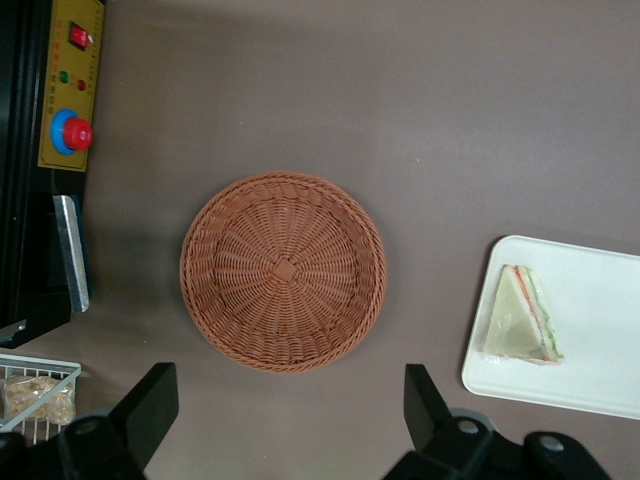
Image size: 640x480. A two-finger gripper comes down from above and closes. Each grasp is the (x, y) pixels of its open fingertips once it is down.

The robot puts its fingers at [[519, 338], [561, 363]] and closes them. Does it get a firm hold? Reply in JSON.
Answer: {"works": true}

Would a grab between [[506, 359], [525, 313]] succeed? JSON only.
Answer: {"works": false, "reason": "misses"}

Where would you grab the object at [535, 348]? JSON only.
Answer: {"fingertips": [[537, 372], [558, 326]]}

